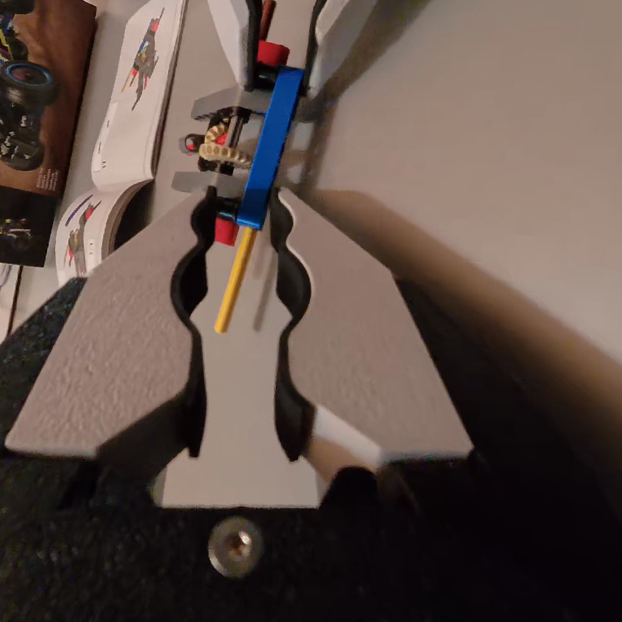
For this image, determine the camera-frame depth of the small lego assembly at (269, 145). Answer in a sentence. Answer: It's 13.8 centimeters away.
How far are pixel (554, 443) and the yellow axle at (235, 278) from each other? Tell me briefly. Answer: ~10.5 centimeters
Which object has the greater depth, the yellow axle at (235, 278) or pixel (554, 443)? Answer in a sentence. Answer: The yellow axle at (235, 278) is the more distant one.
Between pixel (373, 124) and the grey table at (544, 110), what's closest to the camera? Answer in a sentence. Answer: It looks like the grey table at (544, 110) is nearer.
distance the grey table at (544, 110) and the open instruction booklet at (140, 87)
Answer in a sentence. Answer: It comes to 25.5 centimeters.
